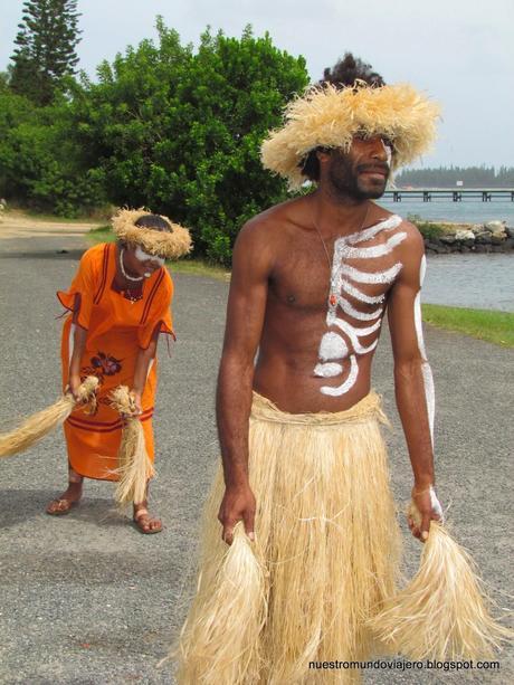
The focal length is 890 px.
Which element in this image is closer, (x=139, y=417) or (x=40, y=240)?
(x=139, y=417)

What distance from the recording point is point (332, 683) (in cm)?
267

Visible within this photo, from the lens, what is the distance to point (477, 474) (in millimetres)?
6035

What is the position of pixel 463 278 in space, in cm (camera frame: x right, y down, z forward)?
(718, -222, 3089)

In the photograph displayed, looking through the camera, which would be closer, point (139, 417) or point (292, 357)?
point (292, 357)

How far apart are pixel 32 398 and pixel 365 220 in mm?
5639

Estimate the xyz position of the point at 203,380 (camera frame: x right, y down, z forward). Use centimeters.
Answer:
(-52, 37, 873)

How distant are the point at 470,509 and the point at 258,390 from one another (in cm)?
293

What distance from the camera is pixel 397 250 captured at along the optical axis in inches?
111

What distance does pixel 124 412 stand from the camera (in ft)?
16.5

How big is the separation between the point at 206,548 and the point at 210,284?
14483 mm

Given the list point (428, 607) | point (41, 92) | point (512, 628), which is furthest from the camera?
point (41, 92)

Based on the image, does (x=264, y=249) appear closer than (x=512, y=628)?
Yes

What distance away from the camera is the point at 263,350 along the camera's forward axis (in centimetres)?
283

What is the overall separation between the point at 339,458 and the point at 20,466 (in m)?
3.77

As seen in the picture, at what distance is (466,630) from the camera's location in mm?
2557

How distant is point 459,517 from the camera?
5168 mm

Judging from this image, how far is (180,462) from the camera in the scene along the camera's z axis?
6148 mm

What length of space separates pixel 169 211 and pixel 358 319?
1939 cm

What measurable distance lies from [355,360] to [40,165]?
148 ft

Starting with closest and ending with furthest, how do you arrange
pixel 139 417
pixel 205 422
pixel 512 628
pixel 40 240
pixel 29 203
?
pixel 512 628 < pixel 139 417 < pixel 205 422 < pixel 40 240 < pixel 29 203

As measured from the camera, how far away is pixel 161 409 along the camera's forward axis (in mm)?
7562

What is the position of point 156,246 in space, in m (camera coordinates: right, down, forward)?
(-0.52, -0.50, 4.61)
